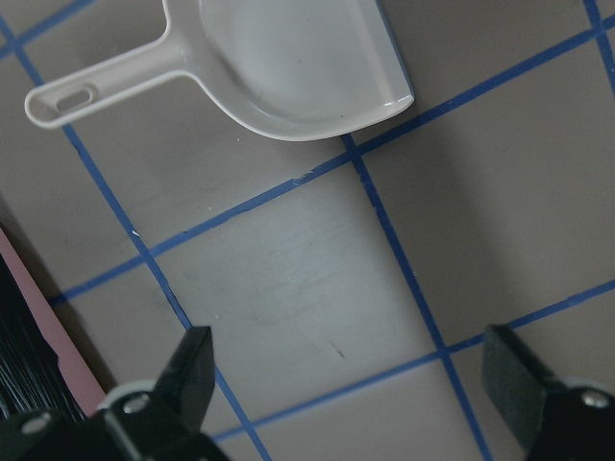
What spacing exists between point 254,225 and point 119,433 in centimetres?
37.3

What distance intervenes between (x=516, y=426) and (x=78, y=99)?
1.347ft

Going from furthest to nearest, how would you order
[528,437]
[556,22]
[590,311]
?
[590,311] > [556,22] > [528,437]

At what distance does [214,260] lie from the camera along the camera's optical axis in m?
0.470

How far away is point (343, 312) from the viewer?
0.481 meters

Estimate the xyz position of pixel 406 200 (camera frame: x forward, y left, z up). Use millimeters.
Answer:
(445, -91, 28)

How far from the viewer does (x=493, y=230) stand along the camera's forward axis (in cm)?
45.0

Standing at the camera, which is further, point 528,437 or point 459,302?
point 459,302

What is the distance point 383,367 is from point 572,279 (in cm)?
21.7

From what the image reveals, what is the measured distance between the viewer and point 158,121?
43.3 cm

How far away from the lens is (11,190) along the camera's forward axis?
1.500 feet

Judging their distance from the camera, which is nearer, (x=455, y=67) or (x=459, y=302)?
(x=455, y=67)

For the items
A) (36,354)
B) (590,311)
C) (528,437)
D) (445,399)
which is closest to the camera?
(528,437)

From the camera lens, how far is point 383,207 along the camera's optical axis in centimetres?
44.8

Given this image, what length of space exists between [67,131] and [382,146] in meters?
0.308

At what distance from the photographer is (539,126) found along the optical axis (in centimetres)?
42.1

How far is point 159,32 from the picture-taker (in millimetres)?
411

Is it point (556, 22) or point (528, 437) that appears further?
point (556, 22)

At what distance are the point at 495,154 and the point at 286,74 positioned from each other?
0.693ft

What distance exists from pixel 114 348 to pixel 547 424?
0.499 m

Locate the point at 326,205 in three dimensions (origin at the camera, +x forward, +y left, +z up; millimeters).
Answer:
(450, -11, 24)

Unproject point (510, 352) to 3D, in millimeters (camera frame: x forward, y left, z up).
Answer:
(119, -52, -33)

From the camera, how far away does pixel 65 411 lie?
44.5cm
